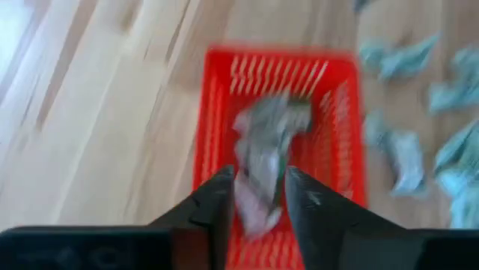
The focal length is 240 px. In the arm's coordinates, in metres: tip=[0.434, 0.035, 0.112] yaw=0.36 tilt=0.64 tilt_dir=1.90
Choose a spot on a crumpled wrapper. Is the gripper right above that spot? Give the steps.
Crumpled wrapper: pixel (261, 162)
Spot straight below the gripper: (251, 192)
Offset right in the picture ≈ 0.009 m
Offset up in the picture ≈ 0.026 m
Picture right, in the arm's axes = (cos(yaw), sin(yaw)) = (cos(0.36), sin(0.36)) = (0.936, 0.352)
Picture up, in the arm's axes = (-sin(yaw), cos(yaw)) = (-0.352, 0.936)
Move = offset right · picture right + offset up · picture up = 0.009 · (0.936, 0.352) + 0.026 · (-0.352, 0.936) = (-0.001, 0.028) m
Target = tip + move = (0.434, 0.035) + (-0.001, 0.028) = (0.433, 0.063) m
Length of the move = √((-0.001)² + 0.028²) = 0.028 m
Lined up (within 0.02 m)? 0.028 ≥ 0.02, so no
